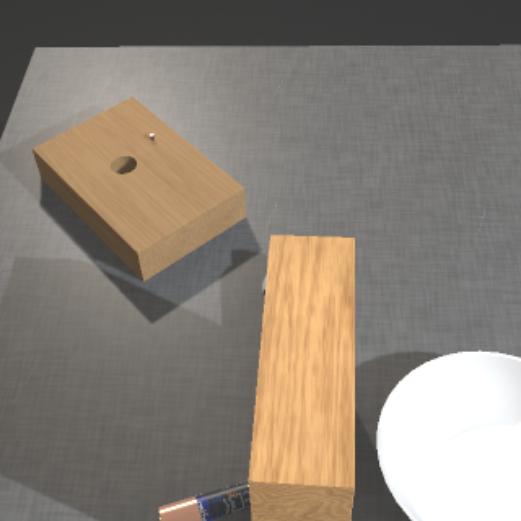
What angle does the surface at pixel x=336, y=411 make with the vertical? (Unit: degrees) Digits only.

90

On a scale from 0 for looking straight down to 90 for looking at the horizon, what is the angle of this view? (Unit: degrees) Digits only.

41

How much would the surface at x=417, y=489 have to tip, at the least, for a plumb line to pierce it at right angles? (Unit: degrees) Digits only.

35

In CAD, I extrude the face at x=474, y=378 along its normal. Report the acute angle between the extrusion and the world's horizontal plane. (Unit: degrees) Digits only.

44

